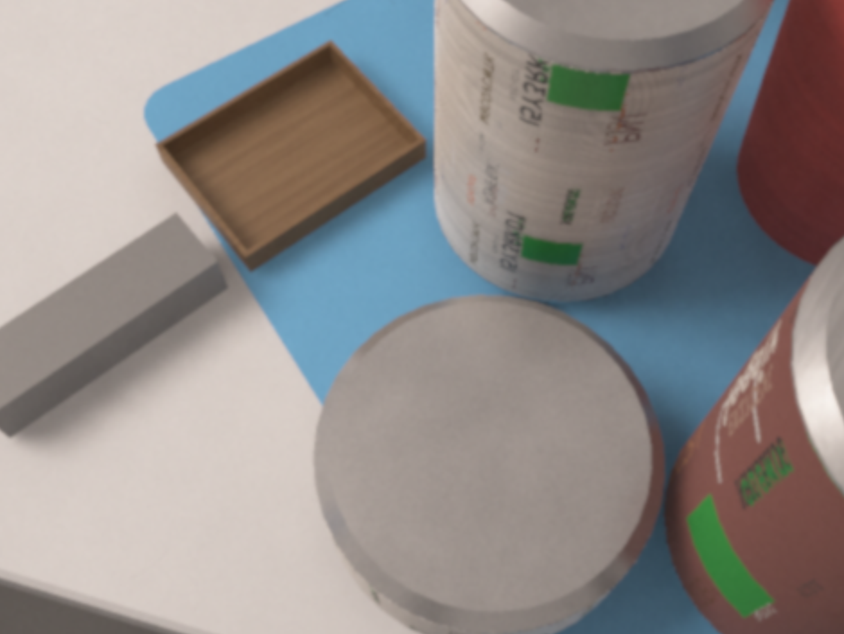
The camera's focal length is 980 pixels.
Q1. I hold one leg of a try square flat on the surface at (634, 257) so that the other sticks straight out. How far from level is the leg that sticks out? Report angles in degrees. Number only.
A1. 0

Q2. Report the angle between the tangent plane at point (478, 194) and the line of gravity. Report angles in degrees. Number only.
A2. 0

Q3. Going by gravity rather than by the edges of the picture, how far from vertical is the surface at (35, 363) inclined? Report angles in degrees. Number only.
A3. 90

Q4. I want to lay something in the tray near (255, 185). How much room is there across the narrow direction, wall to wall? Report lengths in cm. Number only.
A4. 4.7

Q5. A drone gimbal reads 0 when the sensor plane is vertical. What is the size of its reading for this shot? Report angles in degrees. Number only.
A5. 64

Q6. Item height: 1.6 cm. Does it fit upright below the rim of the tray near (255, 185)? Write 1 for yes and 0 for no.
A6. 0

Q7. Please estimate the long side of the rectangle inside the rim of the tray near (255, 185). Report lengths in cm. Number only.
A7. 6.4

